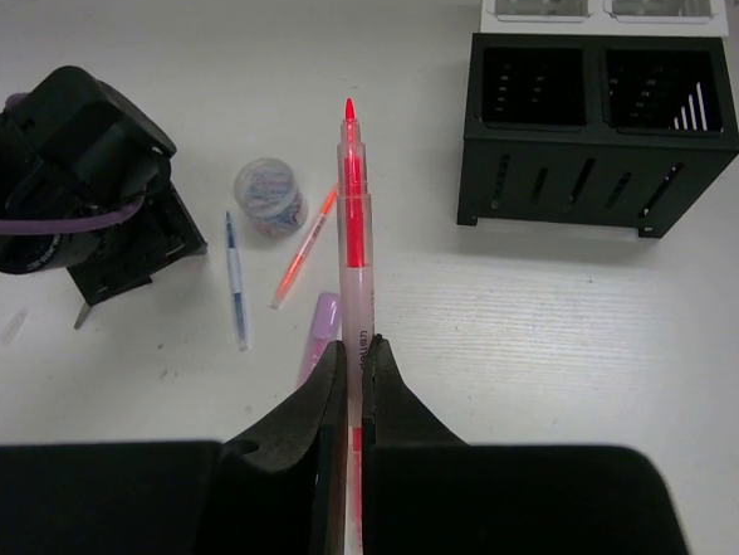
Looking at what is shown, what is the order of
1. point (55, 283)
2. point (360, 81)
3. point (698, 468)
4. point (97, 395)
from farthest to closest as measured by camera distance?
point (360, 81) → point (55, 283) → point (97, 395) → point (698, 468)

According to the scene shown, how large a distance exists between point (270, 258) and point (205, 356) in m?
0.110

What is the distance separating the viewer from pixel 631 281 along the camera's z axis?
1.433 feet

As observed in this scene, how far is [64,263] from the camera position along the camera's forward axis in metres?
0.311

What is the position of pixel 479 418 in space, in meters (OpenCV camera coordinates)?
(0.091, 0.116, 0.406)

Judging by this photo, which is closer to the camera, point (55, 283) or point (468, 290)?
point (468, 290)

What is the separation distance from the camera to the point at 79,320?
482mm

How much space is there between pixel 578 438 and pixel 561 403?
0.030m

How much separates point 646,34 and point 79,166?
1.340ft

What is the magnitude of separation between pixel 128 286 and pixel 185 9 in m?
0.425

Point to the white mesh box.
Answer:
(603, 0)

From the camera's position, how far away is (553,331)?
427 mm

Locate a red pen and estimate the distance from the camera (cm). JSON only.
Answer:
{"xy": [352, 220], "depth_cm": 13.9}

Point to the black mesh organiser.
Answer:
[597, 145]

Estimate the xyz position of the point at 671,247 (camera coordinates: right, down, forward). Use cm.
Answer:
(27.7, -2.8, 44.6)

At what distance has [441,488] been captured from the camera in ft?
0.104

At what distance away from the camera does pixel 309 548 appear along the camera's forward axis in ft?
0.200

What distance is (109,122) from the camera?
276mm

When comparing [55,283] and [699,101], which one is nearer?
[699,101]

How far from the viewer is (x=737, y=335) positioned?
1.340 feet
